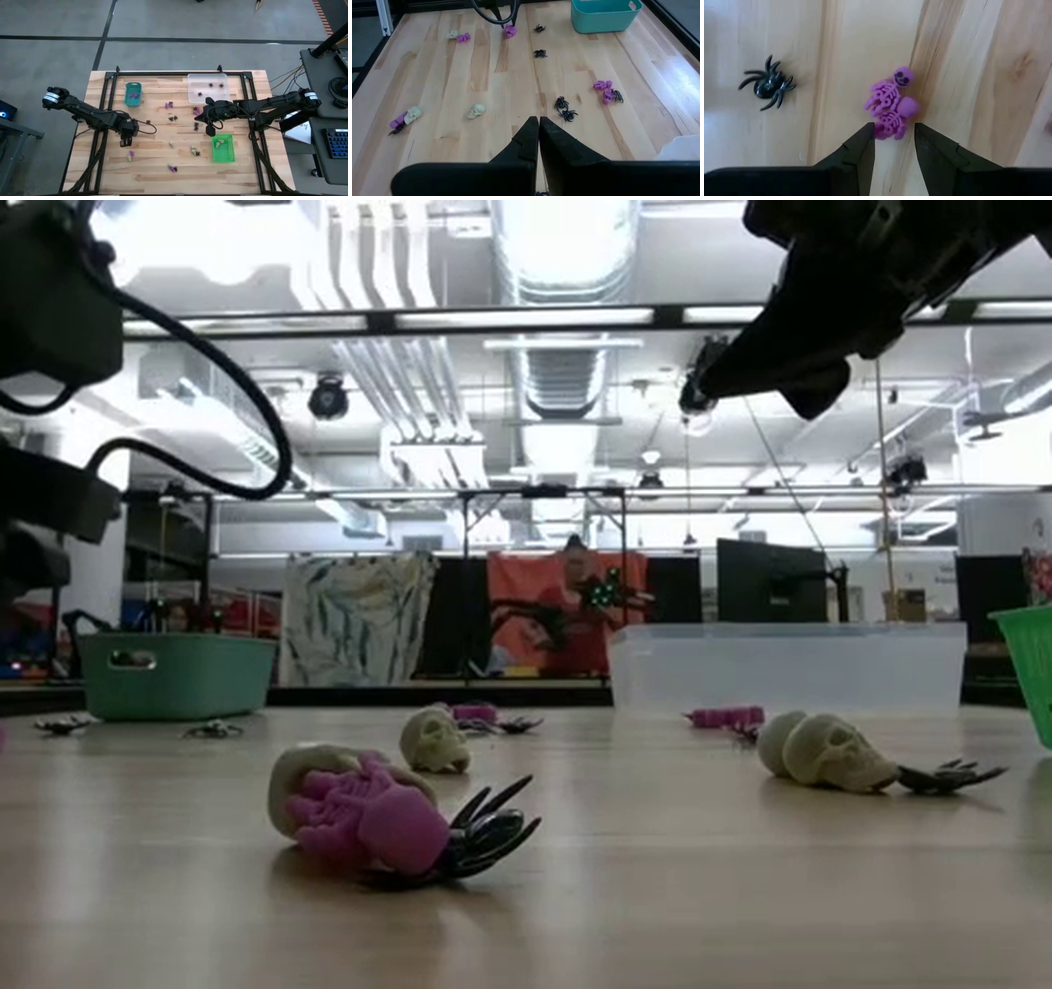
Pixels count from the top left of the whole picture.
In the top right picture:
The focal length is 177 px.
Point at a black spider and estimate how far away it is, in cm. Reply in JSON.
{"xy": [768, 84], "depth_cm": 10.6}
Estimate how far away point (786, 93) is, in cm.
11.1
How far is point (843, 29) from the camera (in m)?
0.101
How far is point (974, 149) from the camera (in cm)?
12.0
